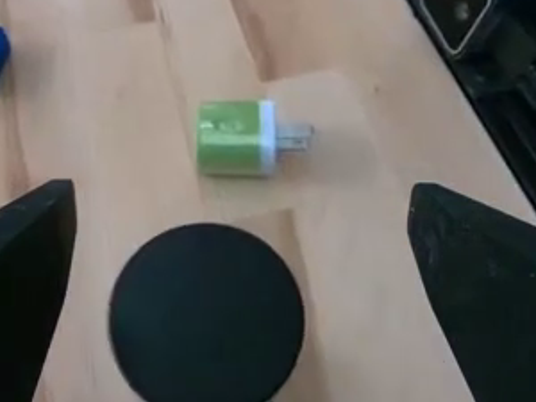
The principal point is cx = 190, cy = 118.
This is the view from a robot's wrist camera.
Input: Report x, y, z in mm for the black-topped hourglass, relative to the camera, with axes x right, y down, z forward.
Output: [4, 46, 134]
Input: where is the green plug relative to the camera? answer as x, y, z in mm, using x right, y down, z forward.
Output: [21, 8, 246]
